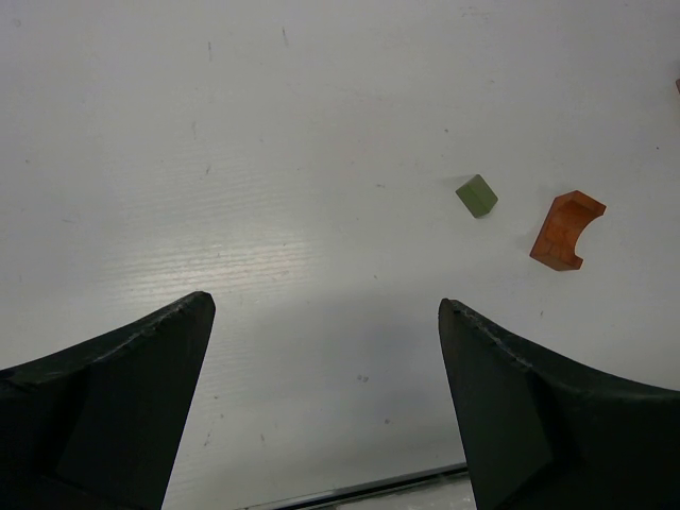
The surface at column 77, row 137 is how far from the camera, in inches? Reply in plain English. 13.0 inches or so.
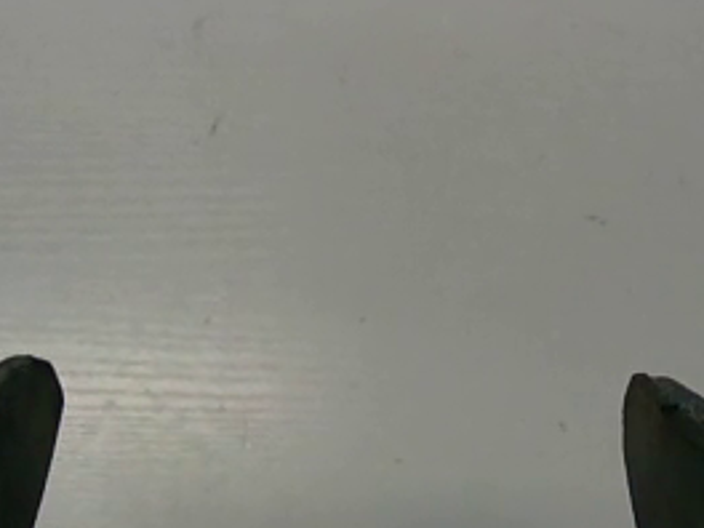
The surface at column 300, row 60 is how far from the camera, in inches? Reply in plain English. 15.2 inches or so.
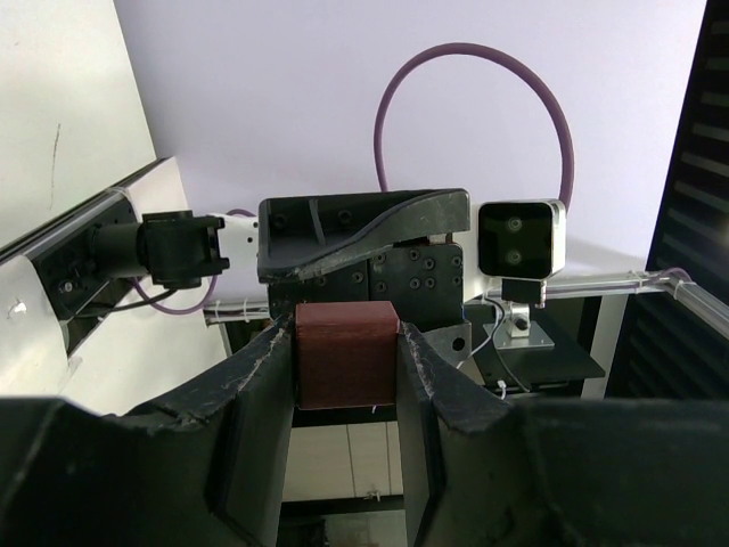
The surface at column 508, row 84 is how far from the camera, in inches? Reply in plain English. 27.8 inches or so.
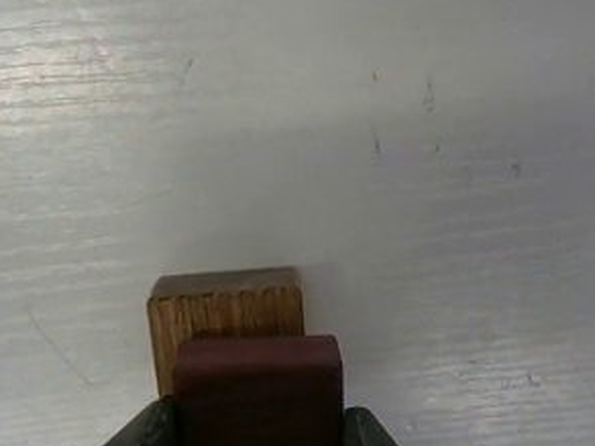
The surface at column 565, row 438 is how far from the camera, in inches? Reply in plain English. 6.9 inches or so.
